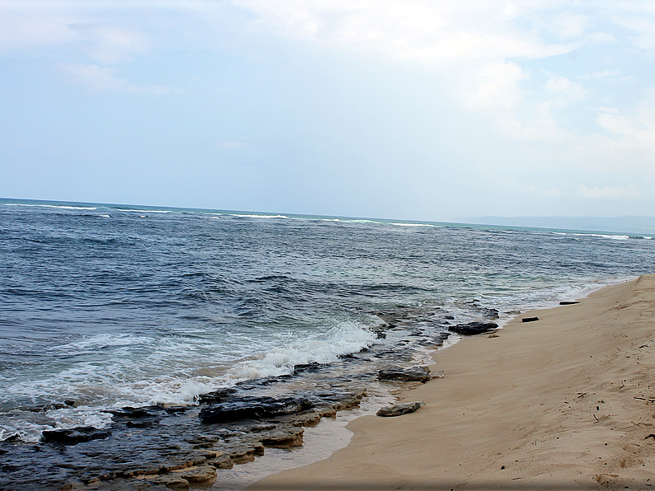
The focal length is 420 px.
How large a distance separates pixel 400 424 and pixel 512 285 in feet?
55.5

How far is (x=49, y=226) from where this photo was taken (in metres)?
40.4

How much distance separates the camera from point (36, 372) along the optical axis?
7.58 metres

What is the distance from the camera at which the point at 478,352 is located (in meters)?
9.48

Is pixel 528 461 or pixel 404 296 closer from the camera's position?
pixel 528 461

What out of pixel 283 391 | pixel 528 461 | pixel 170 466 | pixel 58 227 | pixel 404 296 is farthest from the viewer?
pixel 58 227

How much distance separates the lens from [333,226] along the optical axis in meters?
79.7

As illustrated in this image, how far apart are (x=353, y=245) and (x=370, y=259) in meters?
11.5

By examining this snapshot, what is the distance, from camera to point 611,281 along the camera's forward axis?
22.1 m

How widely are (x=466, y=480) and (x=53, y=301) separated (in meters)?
13.4

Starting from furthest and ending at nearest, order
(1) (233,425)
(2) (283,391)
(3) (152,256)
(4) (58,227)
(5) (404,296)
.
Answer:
(4) (58,227), (3) (152,256), (5) (404,296), (2) (283,391), (1) (233,425)

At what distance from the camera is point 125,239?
109 feet

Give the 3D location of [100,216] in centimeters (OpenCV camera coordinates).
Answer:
(-3488, -447, 6495)

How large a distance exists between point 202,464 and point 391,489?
2.21 meters

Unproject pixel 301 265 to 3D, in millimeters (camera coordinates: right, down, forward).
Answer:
(-1486, 1155, 23846)

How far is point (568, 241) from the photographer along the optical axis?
216 ft

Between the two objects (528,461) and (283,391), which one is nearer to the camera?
(528,461)

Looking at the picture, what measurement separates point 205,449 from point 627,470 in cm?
435

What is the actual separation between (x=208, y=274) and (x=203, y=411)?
13.4 m

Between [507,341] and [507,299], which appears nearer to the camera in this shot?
[507,341]

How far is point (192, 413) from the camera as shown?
249 inches

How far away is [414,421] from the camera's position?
5871mm

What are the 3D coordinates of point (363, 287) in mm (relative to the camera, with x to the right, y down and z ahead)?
(1609, 1851, 18636)
